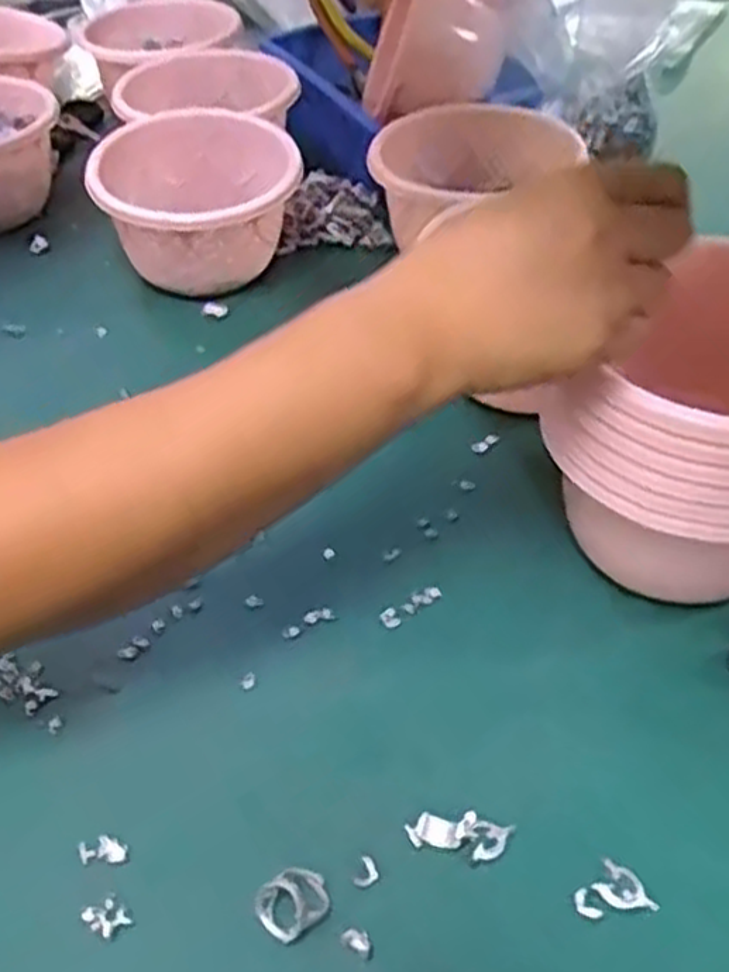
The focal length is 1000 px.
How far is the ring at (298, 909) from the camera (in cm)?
40.0
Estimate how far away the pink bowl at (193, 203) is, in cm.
72.4
